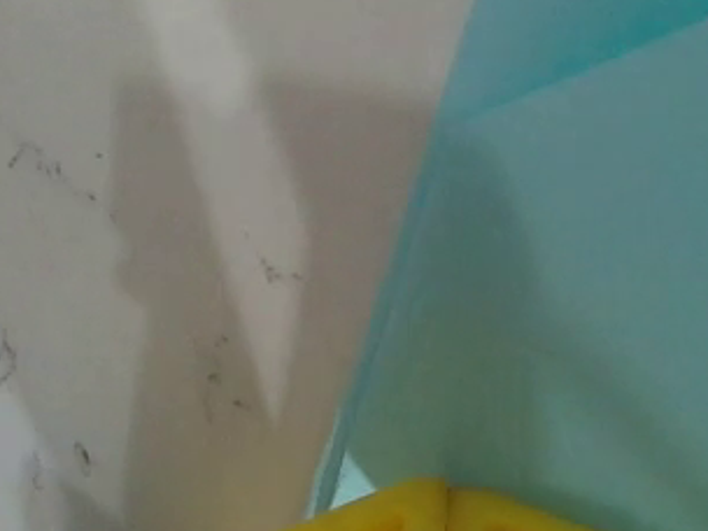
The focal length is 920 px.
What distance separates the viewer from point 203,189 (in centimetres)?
11.7

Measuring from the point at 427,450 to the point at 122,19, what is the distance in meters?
0.07

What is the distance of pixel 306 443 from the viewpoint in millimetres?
112

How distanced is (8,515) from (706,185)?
0.14 m

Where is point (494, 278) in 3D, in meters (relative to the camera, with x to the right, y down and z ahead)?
(0.013, 0.001, 0.085)

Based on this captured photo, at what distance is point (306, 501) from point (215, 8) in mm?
60

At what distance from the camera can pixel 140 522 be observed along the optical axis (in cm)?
13.9

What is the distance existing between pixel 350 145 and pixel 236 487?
0.163 ft

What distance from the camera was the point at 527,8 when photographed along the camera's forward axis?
79 millimetres

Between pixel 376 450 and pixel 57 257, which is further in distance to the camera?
pixel 57 257

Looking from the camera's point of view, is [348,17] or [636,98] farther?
[348,17]

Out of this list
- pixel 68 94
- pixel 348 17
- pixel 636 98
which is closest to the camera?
pixel 636 98

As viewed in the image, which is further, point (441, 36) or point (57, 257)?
point (57, 257)

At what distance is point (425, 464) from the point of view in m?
0.10

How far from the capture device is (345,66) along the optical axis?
9.7 centimetres

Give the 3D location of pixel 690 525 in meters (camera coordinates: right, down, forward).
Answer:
(0.028, 0.022, 0.076)

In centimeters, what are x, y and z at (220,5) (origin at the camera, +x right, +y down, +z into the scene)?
(-1.6, -3.1, 10.9)

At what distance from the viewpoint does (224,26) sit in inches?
4.30

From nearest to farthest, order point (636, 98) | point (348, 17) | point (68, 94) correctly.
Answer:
point (636, 98), point (348, 17), point (68, 94)

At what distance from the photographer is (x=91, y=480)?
0.15 meters

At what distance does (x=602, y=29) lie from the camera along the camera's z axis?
7.3 centimetres

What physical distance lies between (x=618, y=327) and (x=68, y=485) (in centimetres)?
10.4

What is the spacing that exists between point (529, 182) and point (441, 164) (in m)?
0.01
